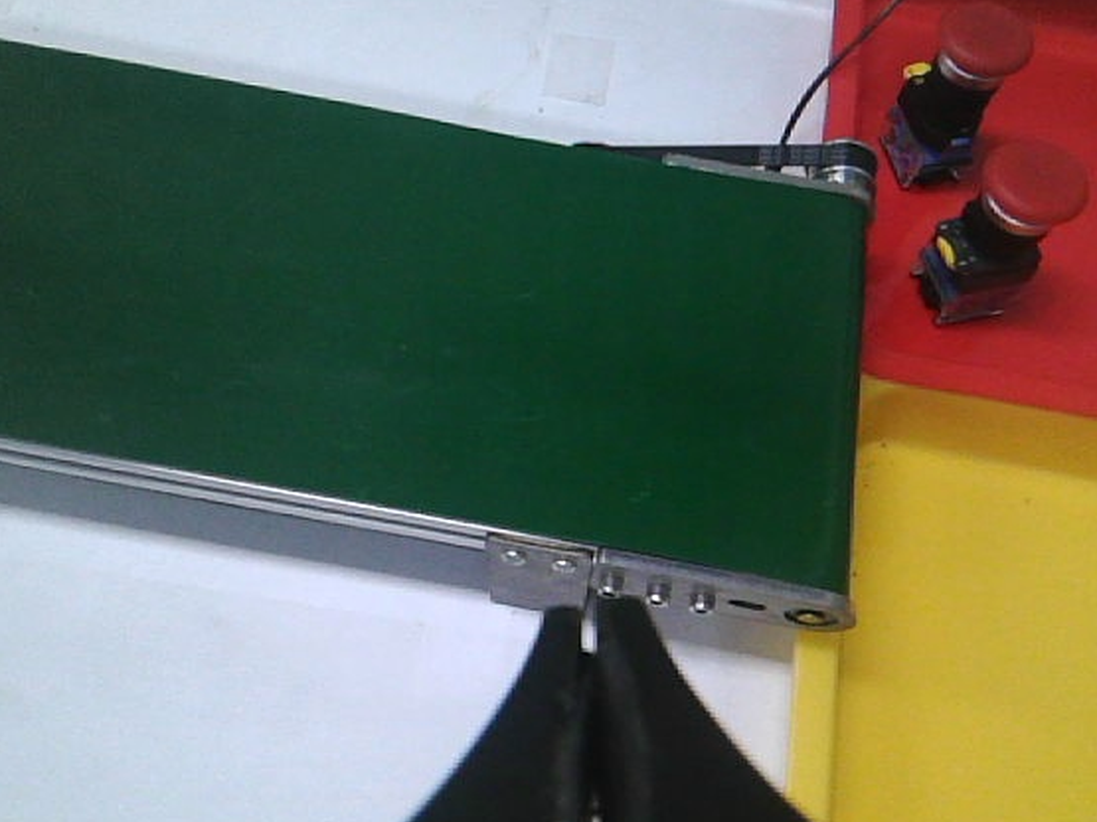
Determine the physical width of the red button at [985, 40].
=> Approx. 4 cm
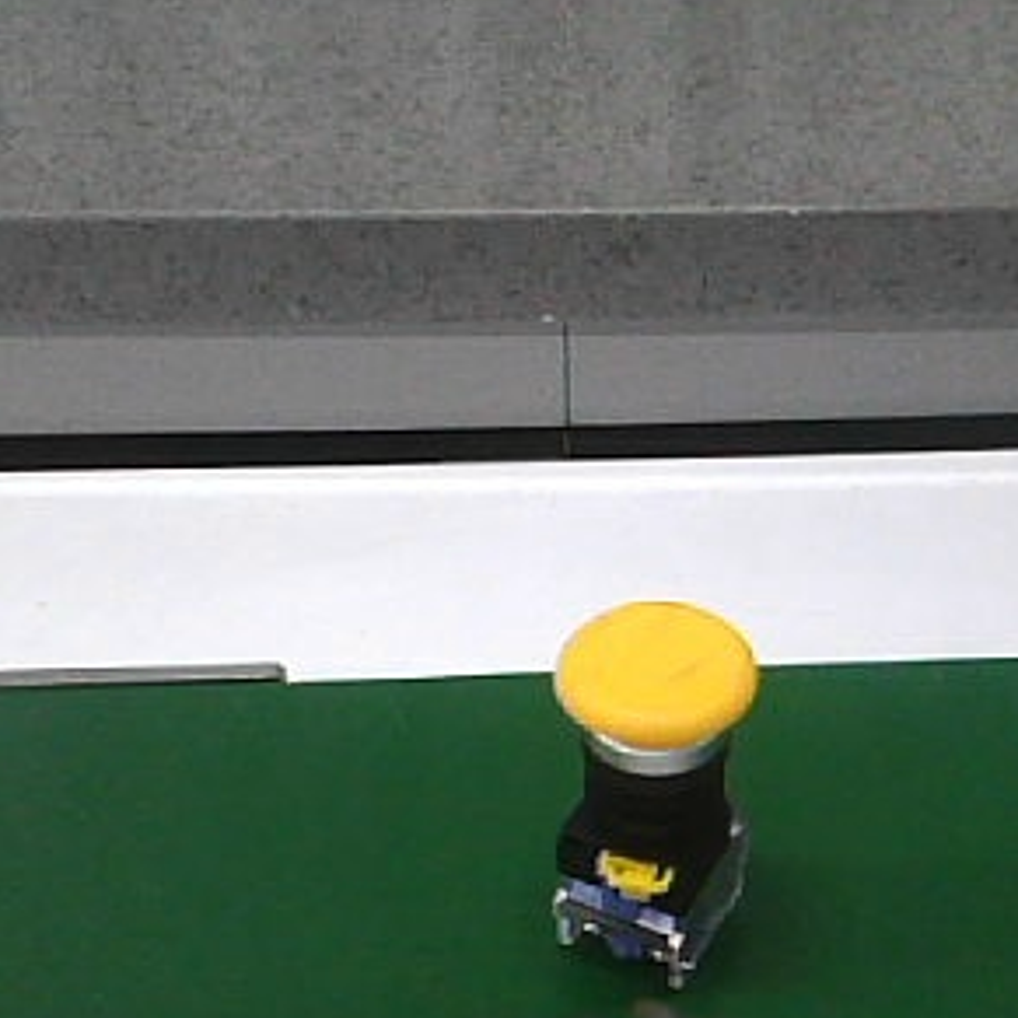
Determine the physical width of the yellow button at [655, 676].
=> Approx. 4 cm
